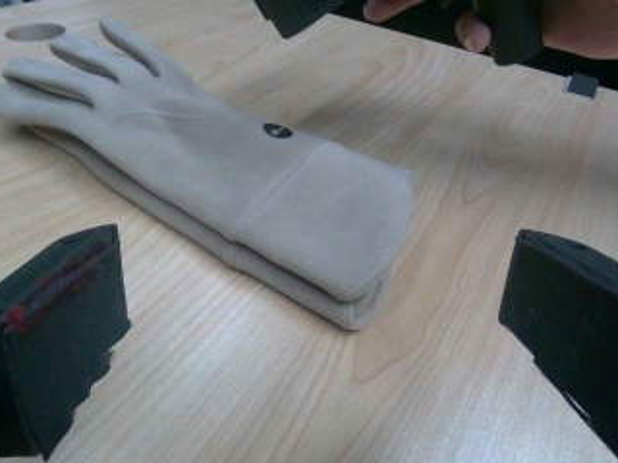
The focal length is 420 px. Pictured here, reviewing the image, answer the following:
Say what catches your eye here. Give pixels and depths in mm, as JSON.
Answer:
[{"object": "beige glove", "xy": [252, 182], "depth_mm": 183}]

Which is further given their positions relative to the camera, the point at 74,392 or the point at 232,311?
the point at 232,311

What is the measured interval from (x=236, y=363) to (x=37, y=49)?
336mm

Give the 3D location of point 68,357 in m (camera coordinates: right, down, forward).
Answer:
(-0.041, 0.022, 0.068)

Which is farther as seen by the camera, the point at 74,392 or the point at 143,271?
the point at 143,271

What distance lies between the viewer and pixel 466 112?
0.315 meters

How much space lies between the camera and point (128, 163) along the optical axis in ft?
0.642

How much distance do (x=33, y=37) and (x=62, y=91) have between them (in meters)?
0.198

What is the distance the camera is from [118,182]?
0.679 ft

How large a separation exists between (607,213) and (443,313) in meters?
0.132

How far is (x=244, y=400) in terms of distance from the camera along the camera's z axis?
13.8 centimetres

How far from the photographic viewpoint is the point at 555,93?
1.178 ft

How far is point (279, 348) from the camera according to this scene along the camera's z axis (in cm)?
15.4

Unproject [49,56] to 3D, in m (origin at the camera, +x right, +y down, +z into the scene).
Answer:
(-0.211, -0.142, 0.322)

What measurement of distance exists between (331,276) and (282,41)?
1.001 ft

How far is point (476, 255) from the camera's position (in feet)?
0.667

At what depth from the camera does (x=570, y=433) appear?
5.72 inches

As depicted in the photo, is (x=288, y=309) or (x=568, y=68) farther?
(x=568, y=68)
